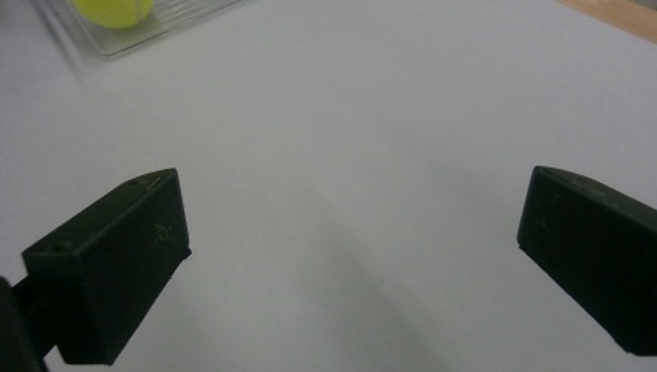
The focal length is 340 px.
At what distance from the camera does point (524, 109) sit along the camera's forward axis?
0.774 feet

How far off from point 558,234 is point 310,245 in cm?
12.7

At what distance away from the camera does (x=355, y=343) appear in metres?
0.156

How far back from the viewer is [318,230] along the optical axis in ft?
0.621

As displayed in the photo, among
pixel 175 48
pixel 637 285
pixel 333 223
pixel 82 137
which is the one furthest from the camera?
pixel 175 48

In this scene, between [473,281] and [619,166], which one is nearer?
[473,281]

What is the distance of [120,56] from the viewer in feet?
0.922

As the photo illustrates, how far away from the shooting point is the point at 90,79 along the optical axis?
26.5 cm

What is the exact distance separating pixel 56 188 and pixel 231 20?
0.199 m

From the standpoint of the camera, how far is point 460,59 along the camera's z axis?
270 millimetres

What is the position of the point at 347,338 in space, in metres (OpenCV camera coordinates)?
(0.009, 0.072, 0.157)

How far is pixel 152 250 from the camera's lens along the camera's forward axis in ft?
0.239

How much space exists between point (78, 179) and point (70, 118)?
6.0cm

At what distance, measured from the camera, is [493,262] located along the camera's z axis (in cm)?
17.4

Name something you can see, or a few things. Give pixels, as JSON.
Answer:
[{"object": "ball", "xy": [112, 11]}]

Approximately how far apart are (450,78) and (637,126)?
12.5 cm

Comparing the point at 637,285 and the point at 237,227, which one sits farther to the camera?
the point at 237,227

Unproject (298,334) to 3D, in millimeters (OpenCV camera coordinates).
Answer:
(-14, 70, 159)
